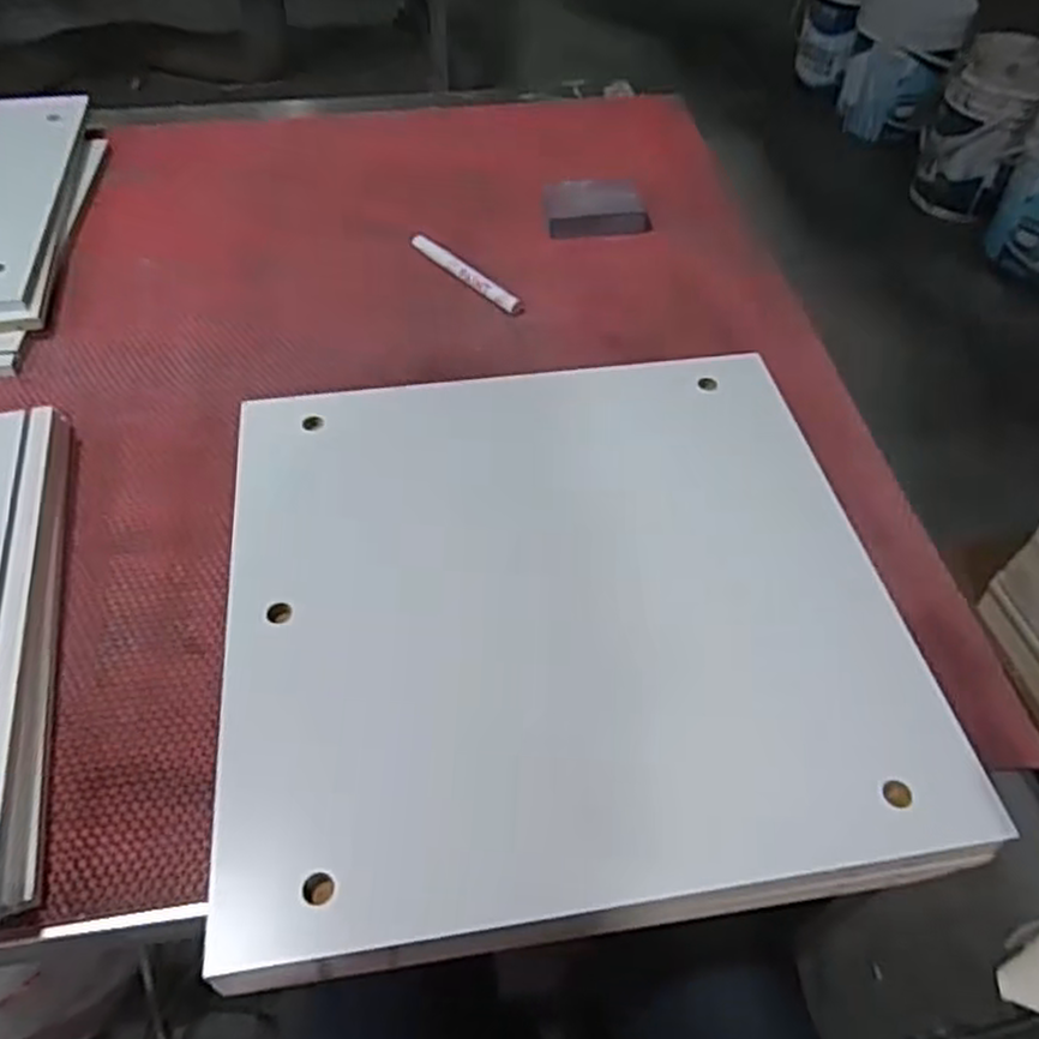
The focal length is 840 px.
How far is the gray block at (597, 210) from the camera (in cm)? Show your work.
Edge pixels: (544, 212), (646, 206)
True size across the line of sight ≈ 10.4 cm
Size in pixels = √((646 - 544)² + (212 - 206)²) = 102 px
Distance = focal length × true size / size in pixels = 840 × 10.4 / 102 = 85.6 cm
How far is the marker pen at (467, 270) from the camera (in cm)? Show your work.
Edge pixels: (412, 237), (521, 312)
True size across the line of sight ≈ 12.4 cm
Size in pixels = √((521 - 412)² + (312 - 237)²) = 132 px
Distance = focal length × true size / size in pixels = 840 × 12.4 / 132 = 78.9 cm
